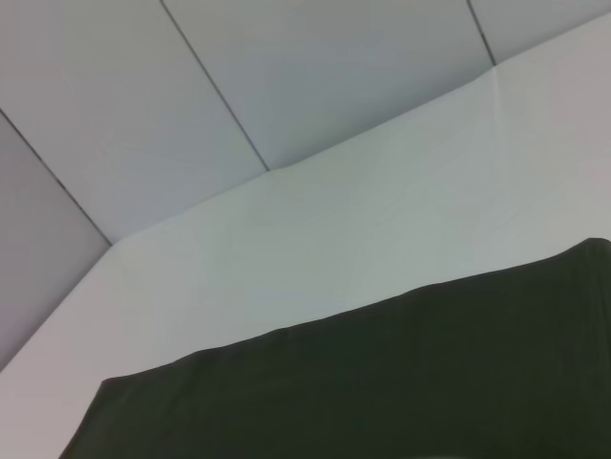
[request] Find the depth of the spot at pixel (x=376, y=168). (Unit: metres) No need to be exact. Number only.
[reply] 0.77
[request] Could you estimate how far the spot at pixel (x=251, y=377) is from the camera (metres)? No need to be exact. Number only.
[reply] 0.52
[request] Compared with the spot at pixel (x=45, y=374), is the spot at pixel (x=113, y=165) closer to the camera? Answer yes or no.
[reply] no
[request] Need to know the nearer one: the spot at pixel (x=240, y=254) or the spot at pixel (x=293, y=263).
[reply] spot at pixel (x=293, y=263)
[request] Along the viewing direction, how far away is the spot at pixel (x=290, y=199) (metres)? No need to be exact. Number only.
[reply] 0.85
